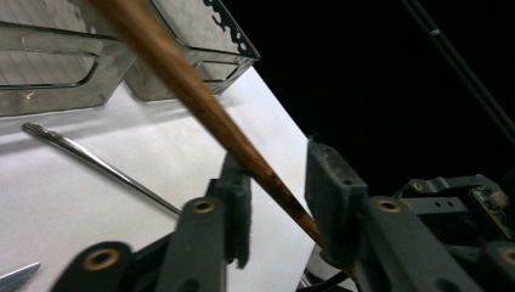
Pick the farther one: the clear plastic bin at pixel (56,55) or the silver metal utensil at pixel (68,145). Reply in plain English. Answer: That would be the silver metal utensil.
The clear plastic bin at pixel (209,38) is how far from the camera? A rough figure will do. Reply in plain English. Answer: It's about 0.37 meters away.
